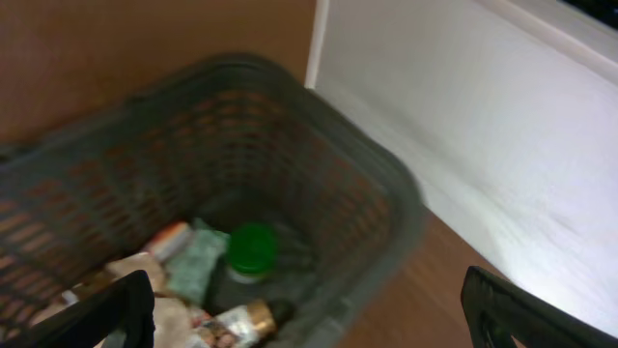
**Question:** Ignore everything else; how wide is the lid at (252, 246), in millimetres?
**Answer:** About 67 mm, judging by the image.

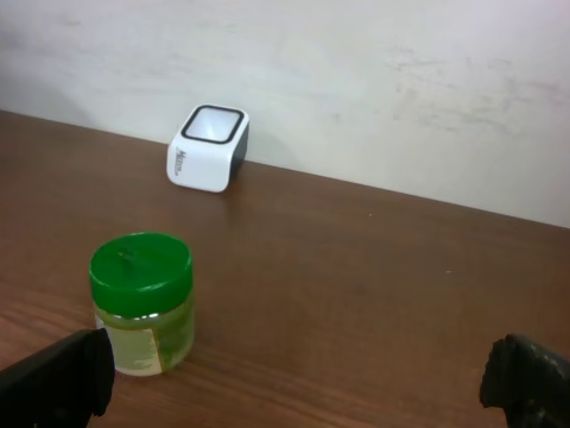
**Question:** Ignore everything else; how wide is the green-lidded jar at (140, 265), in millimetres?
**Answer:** About 61 mm, judging by the image.

